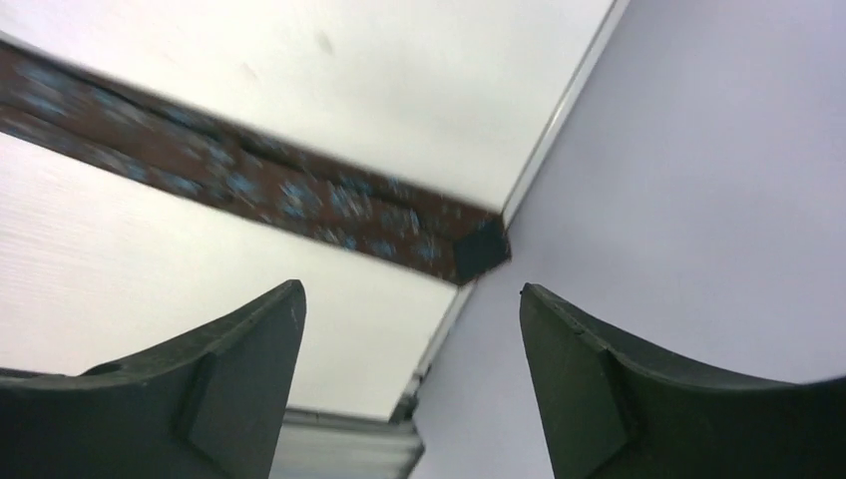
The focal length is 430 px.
Input: Which side of the fingers is the strip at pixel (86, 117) on, and how far over, in meters? A rough figure will do.
Output: left: 0.20 m
Input: how far is the strip in front of gripper along the direction its pointing
In meters, please. A rough figure will do.
Output: 0.15 m
